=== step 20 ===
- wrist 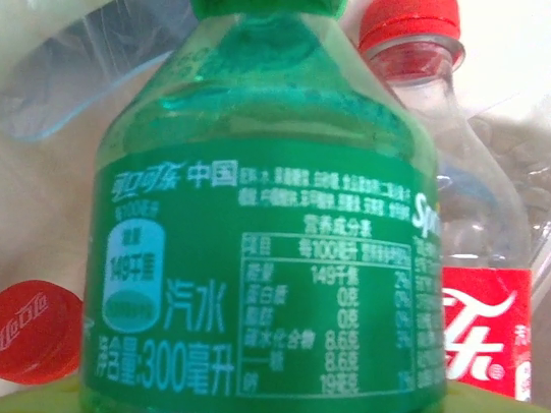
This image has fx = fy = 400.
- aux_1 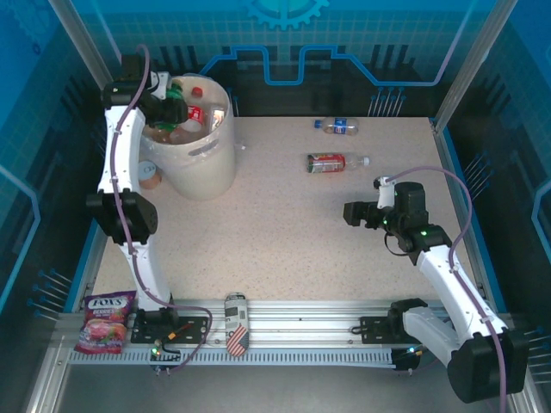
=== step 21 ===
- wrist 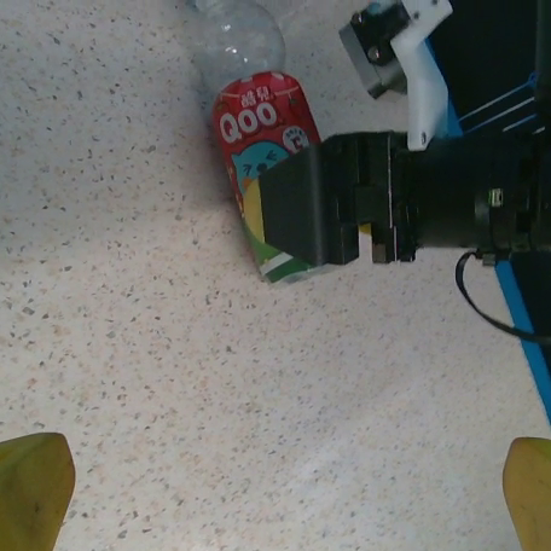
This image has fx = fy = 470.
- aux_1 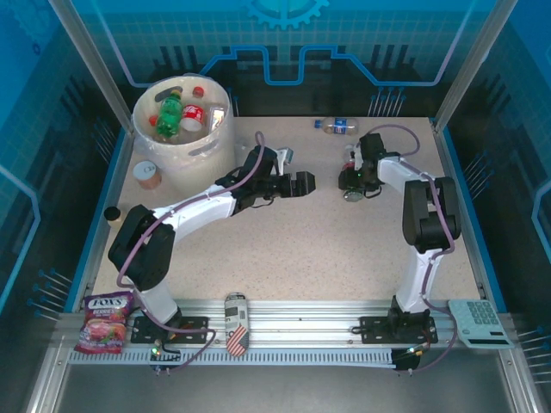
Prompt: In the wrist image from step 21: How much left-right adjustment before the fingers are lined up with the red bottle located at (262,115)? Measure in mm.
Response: left 16mm

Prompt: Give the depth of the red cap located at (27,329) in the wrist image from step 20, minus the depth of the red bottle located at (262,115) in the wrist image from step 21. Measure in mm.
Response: -160mm

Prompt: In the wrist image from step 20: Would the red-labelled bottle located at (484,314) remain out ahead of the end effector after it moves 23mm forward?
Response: no

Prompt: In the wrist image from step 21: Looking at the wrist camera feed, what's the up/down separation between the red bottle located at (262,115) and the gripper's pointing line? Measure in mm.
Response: up 39mm

